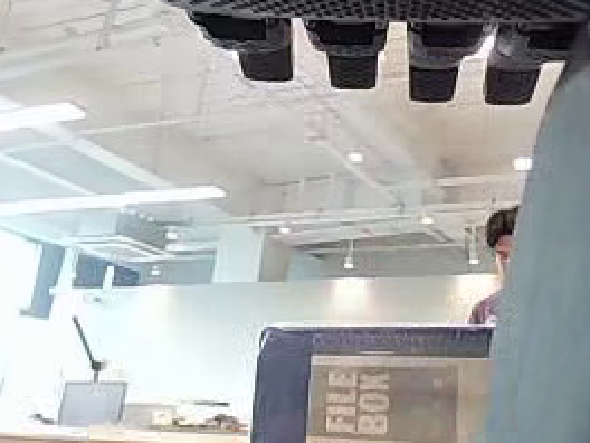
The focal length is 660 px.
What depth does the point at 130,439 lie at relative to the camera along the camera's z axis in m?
0.312

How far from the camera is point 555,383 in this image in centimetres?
5.5

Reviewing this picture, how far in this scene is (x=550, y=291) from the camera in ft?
0.184

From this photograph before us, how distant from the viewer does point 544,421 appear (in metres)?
0.057

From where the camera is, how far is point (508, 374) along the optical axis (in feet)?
0.216

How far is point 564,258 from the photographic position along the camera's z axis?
0.176 ft

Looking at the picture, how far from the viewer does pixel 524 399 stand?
0.199ft
